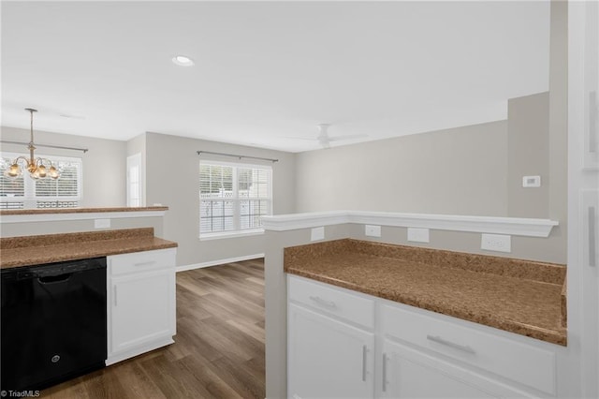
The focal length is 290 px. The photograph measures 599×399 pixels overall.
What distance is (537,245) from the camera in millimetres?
1449

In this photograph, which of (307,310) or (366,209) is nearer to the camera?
(307,310)

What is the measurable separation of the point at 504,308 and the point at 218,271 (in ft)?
16.0

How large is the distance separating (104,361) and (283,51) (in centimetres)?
279

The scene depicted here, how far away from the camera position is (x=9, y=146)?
4.60 metres

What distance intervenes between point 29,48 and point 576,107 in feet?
10.5

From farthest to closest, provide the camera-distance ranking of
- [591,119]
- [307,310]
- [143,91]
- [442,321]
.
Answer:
1. [143,91]
2. [307,310]
3. [442,321]
4. [591,119]

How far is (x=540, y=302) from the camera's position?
1176 mm

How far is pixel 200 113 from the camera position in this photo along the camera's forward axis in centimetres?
387

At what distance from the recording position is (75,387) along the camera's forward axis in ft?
6.83

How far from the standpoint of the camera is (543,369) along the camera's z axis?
0.96m

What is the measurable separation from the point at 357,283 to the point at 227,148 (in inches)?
201

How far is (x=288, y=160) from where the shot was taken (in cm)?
722

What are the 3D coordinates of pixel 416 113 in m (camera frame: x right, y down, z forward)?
(1.56, -1.14, 3.89)

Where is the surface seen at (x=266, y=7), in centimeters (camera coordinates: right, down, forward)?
(-20, -113, 172)

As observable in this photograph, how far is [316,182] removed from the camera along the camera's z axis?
22.5 feet

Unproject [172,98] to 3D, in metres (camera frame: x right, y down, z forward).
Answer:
(-1.42, -1.12, 3.27)

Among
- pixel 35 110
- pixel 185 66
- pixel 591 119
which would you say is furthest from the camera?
pixel 35 110

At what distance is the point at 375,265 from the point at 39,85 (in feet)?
11.6

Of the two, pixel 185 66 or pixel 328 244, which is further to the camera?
pixel 185 66

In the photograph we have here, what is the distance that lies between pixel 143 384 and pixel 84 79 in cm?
267

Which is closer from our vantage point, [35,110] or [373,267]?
[373,267]

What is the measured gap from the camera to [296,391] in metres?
1.72
